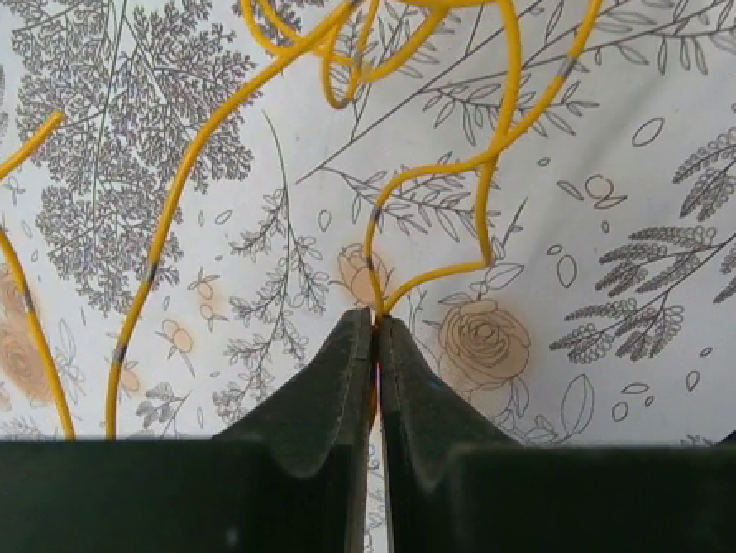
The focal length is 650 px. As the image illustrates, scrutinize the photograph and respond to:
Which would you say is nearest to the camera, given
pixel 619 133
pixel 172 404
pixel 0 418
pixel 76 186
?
pixel 619 133

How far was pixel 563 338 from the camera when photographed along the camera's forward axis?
17.0 cm

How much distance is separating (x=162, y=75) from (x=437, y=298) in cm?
10.7

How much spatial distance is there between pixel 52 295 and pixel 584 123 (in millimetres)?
233

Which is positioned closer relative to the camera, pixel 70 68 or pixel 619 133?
pixel 619 133

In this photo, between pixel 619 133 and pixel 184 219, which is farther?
pixel 184 219

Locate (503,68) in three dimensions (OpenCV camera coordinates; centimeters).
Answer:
(3.1, -4.8, 14.6)

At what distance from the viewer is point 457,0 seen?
0.472 feet

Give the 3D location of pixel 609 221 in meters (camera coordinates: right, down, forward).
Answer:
(0.057, -0.013, 0.150)

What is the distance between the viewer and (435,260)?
0.18 m

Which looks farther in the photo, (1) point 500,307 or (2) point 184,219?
(2) point 184,219

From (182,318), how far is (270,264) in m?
0.05

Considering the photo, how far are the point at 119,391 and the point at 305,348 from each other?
11.4 cm

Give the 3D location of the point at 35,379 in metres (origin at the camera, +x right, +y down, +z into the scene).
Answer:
(-0.163, 0.050, 0.321)

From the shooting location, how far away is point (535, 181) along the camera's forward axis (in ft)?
0.51

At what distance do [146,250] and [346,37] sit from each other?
0.12 meters

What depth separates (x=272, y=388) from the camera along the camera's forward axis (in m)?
0.24

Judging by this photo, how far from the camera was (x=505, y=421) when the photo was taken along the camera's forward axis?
0.19m

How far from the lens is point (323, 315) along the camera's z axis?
20.8cm

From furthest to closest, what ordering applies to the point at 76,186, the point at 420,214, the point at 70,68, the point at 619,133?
1. the point at 76,186
2. the point at 70,68
3. the point at 420,214
4. the point at 619,133

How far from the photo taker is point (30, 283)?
28.3cm

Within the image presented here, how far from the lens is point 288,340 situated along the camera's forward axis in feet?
0.72

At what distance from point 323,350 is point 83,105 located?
153 millimetres
